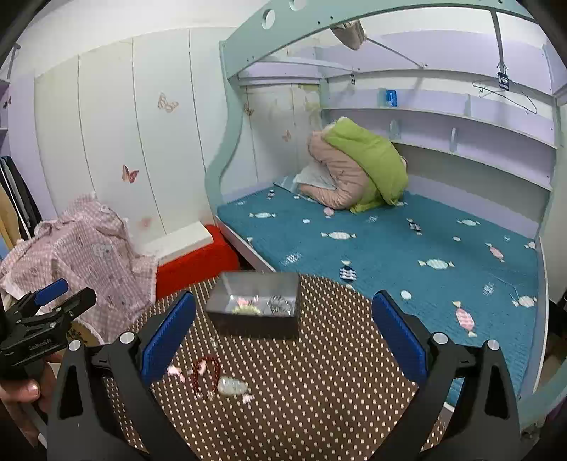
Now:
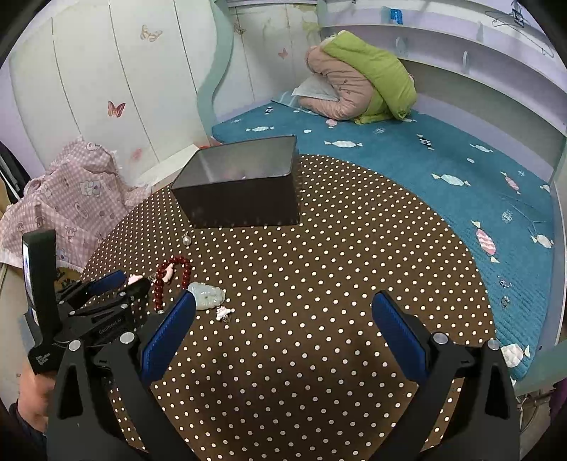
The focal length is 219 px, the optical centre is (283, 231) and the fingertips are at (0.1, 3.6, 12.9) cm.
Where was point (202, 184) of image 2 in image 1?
[231, 311]
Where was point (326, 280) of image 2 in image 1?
[319, 380]
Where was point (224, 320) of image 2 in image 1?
[248, 404]
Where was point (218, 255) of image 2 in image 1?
[240, 358]
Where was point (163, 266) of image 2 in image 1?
[197, 361]
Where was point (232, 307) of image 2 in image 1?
[253, 395]
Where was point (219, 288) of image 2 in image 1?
[243, 382]
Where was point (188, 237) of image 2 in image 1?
[216, 342]
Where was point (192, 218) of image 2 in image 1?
[217, 326]
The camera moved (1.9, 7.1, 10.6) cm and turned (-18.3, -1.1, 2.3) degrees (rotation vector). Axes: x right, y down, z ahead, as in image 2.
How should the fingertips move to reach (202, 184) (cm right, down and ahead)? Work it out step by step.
In image 1: (231, 311)
Lens distortion: too large to triangulate
Estimated depth ≈ 21.5 cm
Right of the camera ≈ -8.4 cm
Down from the camera ≈ -4.9 cm
Offset = (right, down, depth) - fingertips = (-8.4, -4.9, 21.5) - (0.1, 3.6, 12.9) = (-8.5, -8.5, 8.6) cm
Between the fingers? no
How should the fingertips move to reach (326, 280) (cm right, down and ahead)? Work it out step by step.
In image 1: (319, 380)
Lens distortion: too large to triangulate
Estimated depth ≈ 19.6 cm
Right of the camera ≈ 4.0 cm
Down from the camera ≈ 4.6 cm
Offset = (right, down, depth) - fingertips = (4.0, 4.6, 19.6) - (0.1, 3.6, 12.9) = (3.9, 1.0, 6.7) cm
Between the fingers? no
